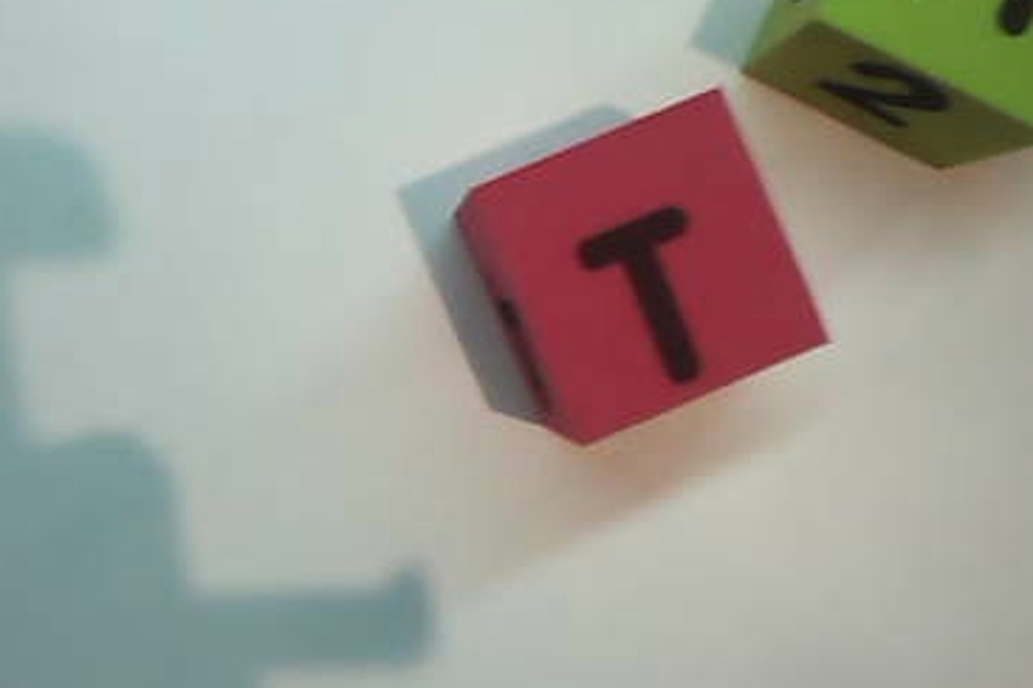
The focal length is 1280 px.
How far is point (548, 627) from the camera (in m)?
0.28
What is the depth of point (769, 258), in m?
0.23
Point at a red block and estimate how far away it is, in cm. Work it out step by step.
Location: (633, 252)
Edge pixels: (584, 143), (694, 397)
Size in the image = √((694 - 584)² + (397 - 143)²) = 277 px
True size ≈ 5.0 cm
Depth = focal length × true size / size in the image = 1280 × 5.0 / 277 = 23.1 cm
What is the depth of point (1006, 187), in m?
0.28
